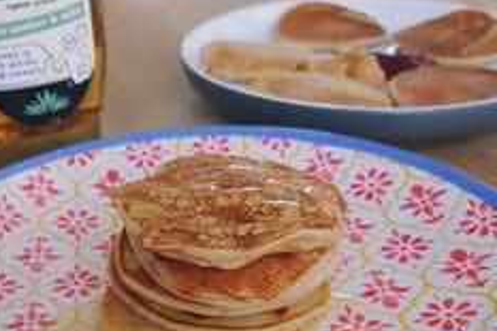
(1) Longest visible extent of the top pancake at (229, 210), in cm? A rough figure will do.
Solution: 8 centimeters
